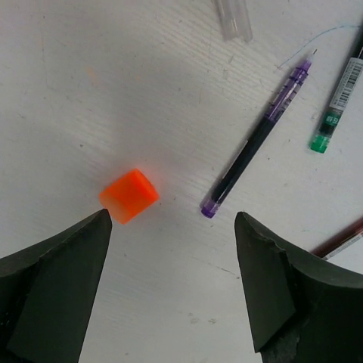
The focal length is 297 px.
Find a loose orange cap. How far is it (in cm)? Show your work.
Position in the image: (129, 195)
Edge pixels: (116, 179), (140, 212)
Apparent size = √((140 − 116)² + (212 − 179)²) = 41 px
Real size ≈ 2.7 cm
Depth = focal length × real size / apparent size = 297 × 2.7 / 41 = 19.6 cm
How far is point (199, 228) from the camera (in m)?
0.22
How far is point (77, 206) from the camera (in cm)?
20.6
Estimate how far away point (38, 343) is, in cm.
7.9
